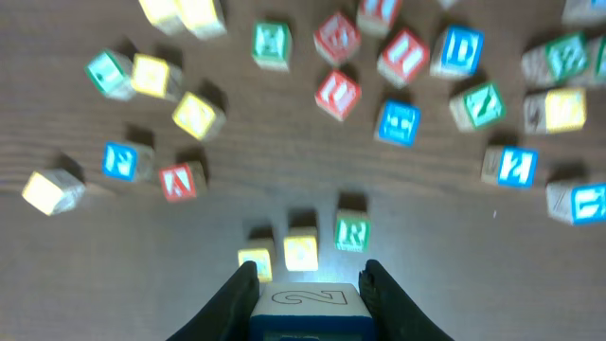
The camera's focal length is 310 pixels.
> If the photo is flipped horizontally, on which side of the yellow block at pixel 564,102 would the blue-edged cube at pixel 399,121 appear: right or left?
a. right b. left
a
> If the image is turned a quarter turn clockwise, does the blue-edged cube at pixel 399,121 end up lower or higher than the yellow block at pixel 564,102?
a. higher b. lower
a
